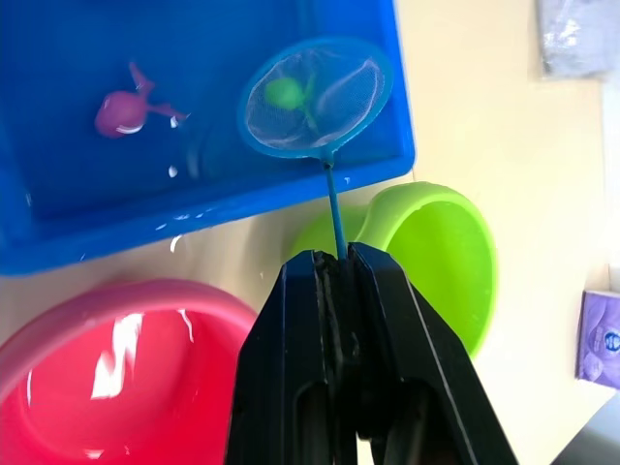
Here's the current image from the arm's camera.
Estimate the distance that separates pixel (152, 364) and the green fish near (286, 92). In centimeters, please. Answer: about 14.9 centimeters
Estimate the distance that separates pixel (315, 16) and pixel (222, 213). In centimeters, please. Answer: about 13.7 centimeters
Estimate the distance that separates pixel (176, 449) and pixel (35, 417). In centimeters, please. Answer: about 6.7 centimeters
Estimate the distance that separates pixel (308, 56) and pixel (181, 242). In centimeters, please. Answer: about 11.3 centimeters
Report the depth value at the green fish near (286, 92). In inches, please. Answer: about 6.9 inches
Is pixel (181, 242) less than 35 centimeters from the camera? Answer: yes
